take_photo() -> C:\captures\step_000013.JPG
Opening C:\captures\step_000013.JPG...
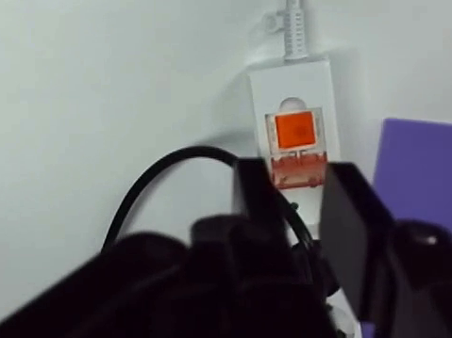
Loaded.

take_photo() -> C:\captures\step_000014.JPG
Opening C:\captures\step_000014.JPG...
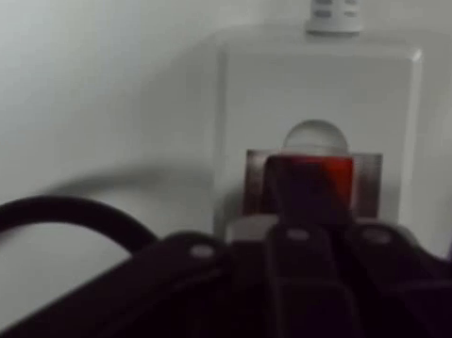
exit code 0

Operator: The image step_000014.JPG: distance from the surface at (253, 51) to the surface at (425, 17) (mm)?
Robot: 53 millimetres
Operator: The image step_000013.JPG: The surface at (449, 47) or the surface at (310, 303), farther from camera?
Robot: the surface at (449, 47)
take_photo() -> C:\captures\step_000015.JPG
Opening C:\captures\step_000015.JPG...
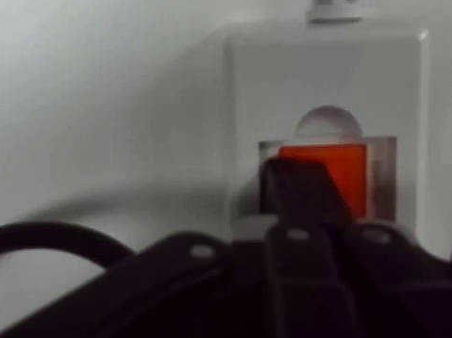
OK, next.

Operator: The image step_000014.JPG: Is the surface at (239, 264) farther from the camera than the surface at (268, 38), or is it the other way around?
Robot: the surface at (268, 38)
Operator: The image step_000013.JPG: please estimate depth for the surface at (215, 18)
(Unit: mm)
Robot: 419 millimetres
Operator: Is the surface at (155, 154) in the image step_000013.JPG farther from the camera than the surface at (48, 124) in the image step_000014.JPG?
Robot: yes
